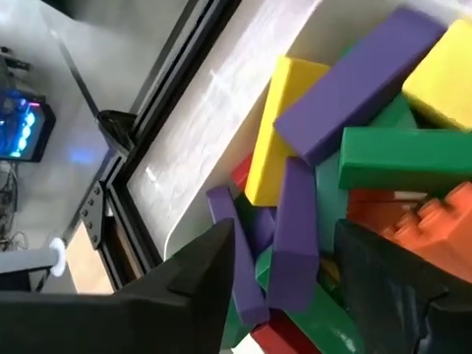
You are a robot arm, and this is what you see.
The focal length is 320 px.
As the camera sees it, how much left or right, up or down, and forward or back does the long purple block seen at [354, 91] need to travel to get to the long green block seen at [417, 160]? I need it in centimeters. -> 1 centimetre to the right / 3 centimetres down / 2 centimetres back
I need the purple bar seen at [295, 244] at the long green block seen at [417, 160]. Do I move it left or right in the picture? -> Right
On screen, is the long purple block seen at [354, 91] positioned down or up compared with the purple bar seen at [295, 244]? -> Up
